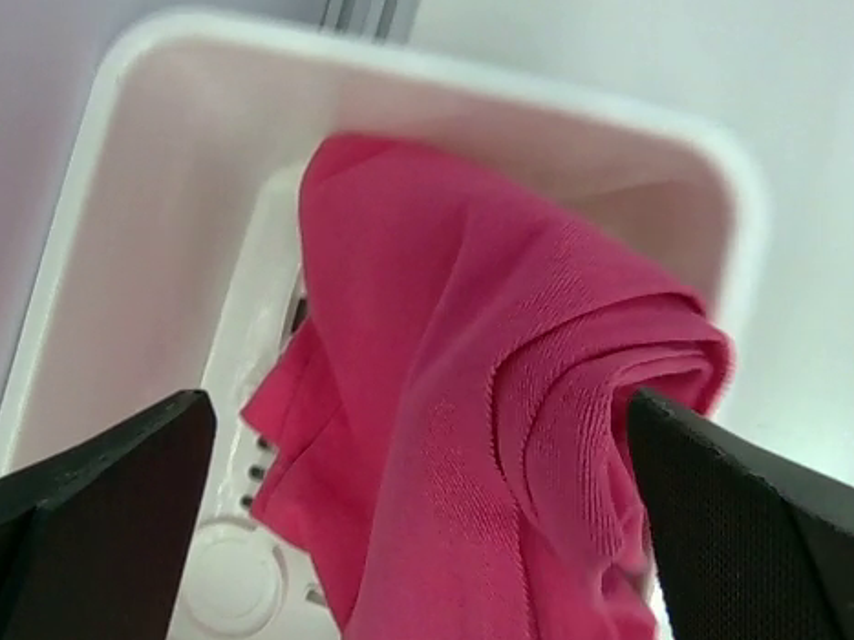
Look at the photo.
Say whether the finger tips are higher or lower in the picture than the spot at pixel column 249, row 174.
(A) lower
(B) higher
(A) lower

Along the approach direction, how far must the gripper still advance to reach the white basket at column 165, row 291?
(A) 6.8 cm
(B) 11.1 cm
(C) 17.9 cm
(C) 17.9 cm

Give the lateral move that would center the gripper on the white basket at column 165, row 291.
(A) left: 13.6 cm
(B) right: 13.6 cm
(A) left: 13.6 cm

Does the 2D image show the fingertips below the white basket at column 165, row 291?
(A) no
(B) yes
(B) yes

